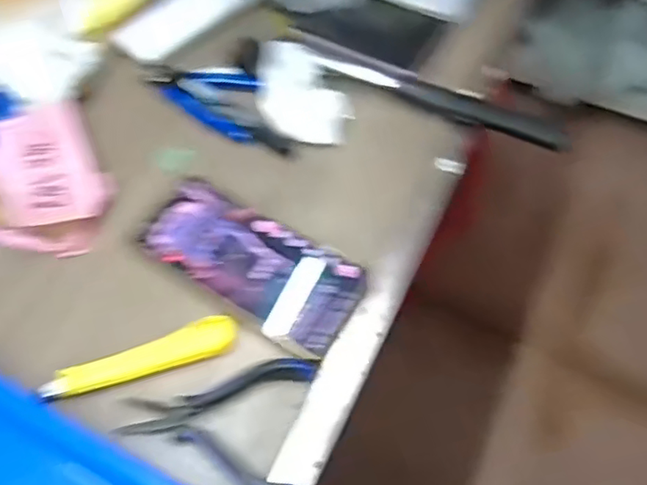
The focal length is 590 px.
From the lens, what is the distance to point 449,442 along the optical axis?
1.075 meters

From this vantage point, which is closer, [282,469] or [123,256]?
[282,469]

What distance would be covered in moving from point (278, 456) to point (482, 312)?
0.867 metres

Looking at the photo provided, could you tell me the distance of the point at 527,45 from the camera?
1.365 meters

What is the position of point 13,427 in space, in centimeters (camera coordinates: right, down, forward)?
(-18.7, 11.2, 32.9)

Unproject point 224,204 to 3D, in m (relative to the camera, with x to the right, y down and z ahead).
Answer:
(-0.074, -0.027, 0.424)

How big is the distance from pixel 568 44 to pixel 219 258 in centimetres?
118.5

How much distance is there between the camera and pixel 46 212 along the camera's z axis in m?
0.411

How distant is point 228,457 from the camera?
1.118ft

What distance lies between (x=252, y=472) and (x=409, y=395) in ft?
2.679

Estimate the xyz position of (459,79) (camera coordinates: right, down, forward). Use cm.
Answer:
(11.4, -14.0, 53.3)

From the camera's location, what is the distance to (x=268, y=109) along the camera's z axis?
0.474 metres

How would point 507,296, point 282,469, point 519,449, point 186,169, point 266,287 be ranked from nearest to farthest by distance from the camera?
point 282,469
point 266,287
point 186,169
point 519,449
point 507,296

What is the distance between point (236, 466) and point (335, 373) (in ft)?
0.275

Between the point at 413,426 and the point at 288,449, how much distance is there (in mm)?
803

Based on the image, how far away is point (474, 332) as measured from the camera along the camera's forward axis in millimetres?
1137

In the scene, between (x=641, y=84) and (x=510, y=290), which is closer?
(x=510, y=290)

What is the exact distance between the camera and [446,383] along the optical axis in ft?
3.646

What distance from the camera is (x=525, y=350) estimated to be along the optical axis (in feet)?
3.607

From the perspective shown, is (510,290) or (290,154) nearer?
(290,154)

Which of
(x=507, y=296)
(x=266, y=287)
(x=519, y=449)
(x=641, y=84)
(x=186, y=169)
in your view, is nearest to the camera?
(x=266, y=287)

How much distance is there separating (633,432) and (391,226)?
70.9 centimetres

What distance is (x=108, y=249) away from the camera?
411 millimetres
